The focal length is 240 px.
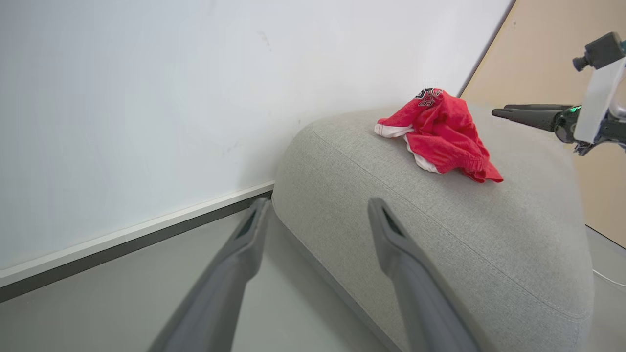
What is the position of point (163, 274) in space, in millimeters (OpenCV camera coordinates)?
(-301, 215, 482)

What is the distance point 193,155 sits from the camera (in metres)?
0.476

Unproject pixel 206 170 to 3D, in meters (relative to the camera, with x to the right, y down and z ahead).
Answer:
(-0.227, 0.003, 0.521)

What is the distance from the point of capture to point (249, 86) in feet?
1.555

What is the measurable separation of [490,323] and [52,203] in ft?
2.095

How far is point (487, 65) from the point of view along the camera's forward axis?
44.23 inches

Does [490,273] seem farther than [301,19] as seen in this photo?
No

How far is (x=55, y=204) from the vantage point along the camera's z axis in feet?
1.150

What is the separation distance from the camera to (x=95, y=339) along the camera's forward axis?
14.53 inches

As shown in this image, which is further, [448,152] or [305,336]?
[305,336]

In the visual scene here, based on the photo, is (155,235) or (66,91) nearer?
(66,91)

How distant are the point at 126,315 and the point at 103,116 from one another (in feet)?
1.136

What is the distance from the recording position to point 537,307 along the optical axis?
0.268m

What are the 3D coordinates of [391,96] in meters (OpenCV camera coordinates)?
(0.304, -0.275, 0.904)

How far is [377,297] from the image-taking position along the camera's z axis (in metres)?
0.401

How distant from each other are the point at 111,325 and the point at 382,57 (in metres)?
0.902

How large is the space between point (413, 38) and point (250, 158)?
2.196 ft

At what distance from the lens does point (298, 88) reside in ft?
1.871

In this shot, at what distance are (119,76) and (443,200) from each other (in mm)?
492

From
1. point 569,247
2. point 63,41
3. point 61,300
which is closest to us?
point 63,41

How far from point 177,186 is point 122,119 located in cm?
17.6

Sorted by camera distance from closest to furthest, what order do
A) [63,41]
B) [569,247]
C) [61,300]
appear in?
[63,41], [569,247], [61,300]

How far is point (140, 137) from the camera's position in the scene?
386mm
